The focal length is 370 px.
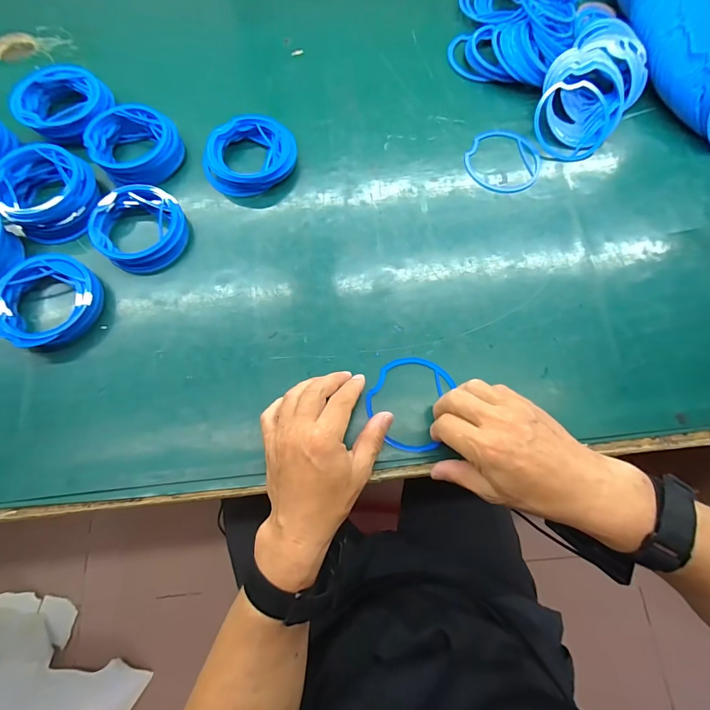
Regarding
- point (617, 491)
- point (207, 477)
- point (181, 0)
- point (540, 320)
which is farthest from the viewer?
point (181, 0)

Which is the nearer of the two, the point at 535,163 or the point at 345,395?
the point at 345,395

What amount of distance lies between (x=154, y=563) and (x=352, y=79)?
3.877ft

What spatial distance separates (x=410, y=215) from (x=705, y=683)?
134.1 cm

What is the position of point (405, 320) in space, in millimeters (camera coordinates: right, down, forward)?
(55, -37, 405)

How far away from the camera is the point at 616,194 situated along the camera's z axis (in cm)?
46.0

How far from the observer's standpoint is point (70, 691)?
85.3 cm

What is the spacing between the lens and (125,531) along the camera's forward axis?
103.1 centimetres

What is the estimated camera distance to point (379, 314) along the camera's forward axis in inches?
15.98

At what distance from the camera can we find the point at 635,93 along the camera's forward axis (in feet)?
1.58

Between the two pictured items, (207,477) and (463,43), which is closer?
(207,477)

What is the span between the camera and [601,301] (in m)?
0.41

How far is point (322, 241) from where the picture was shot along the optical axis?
0.43 metres

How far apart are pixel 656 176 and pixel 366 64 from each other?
1.332 ft

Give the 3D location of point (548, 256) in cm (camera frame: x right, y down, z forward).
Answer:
(22.4, -11.4, 43.0)

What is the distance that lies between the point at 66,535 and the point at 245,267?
1072 millimetres

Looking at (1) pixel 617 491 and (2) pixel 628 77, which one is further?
(2) pixel 628 77

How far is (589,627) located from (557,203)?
124.4cm

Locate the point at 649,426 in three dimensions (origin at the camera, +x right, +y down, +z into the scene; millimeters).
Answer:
(292, 71, 369)

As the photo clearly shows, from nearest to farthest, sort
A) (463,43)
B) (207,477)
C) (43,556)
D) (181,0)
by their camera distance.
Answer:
(207,477) < (463,43) < (181,0) < (43,556)

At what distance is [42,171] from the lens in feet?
1.46

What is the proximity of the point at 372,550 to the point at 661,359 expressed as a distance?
1.406 feet

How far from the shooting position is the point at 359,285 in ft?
1.36
